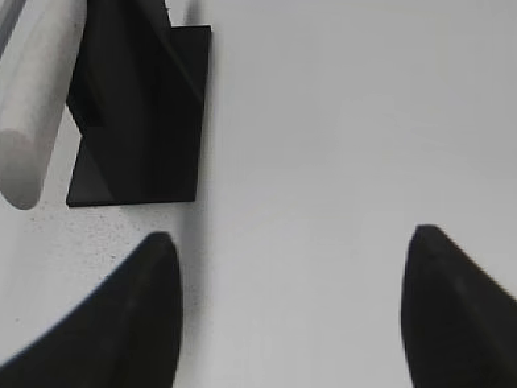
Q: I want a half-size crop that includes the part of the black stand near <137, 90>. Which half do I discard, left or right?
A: right
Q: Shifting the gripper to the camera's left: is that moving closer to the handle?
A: yes
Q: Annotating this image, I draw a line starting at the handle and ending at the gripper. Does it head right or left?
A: right
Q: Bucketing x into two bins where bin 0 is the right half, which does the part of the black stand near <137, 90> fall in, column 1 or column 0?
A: column 1
